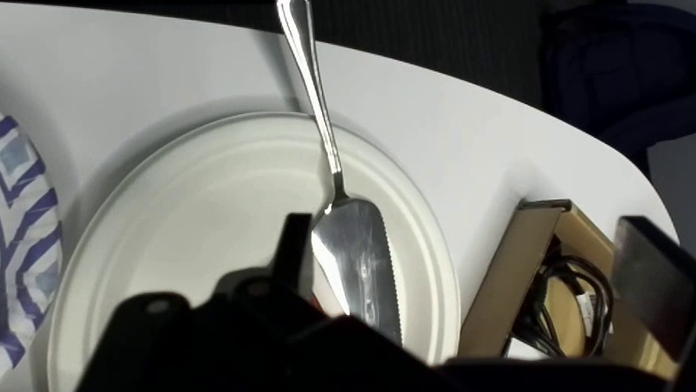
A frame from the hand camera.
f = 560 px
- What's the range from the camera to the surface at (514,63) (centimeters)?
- 137 centimeters
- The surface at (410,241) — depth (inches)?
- 13 inches
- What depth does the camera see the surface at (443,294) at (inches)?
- 13 inches
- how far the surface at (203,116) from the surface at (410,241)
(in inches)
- 5 inches
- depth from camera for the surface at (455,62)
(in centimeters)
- 128 centimeters
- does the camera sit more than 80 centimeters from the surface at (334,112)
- No
